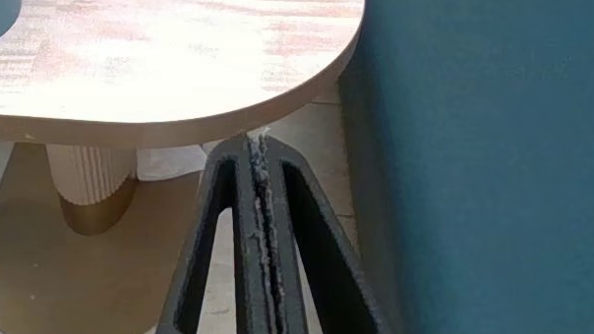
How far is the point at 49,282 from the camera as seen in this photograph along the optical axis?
105.8cm

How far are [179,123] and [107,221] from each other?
86.7cm

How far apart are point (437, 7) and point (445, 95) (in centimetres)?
20.6

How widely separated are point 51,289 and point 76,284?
43 mm

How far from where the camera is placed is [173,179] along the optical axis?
1249 millimetres

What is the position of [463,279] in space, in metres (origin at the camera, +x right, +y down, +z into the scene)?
(0.165, 0.115, 0.675)

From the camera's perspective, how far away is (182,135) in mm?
339

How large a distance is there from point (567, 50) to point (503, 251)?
40.1 centimetres

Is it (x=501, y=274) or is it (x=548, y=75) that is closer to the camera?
(x=501, y=274)

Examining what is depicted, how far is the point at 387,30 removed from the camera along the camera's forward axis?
963 mm

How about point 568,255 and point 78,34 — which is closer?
point 78,34

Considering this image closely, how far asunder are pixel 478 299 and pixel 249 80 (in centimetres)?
40.5

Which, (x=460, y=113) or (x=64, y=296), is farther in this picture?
(x=64, y=296)

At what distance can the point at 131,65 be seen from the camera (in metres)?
0.357

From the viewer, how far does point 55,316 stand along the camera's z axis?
101.8 centimetres

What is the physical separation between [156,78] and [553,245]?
0.518 metres

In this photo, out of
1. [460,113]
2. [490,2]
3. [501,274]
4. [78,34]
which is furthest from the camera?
[490,2]

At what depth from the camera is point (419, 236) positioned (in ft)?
2.402

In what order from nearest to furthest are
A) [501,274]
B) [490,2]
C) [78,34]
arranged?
[78,34]
[501,274]
[490,2]

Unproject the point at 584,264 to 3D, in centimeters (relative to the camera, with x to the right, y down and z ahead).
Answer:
(29.2, 10.2, 70.5)

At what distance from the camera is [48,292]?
41.20 inches

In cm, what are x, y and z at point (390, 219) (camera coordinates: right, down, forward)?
(10.9, 6.4, 79.5)

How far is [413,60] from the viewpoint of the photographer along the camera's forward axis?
0.911 metres
